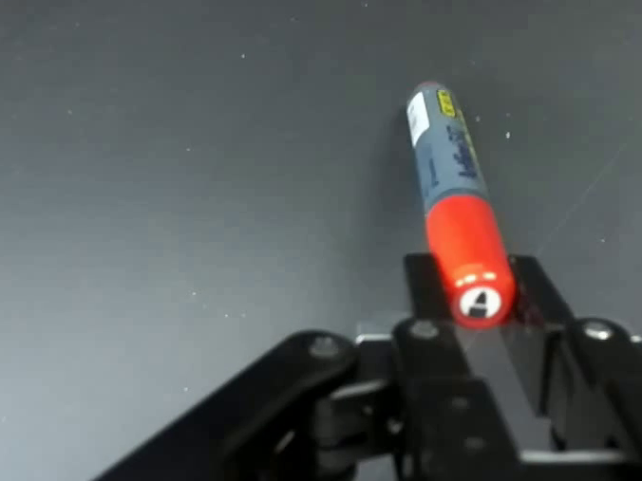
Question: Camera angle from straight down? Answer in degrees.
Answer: 18°

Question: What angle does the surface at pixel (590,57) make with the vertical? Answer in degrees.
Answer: 90°

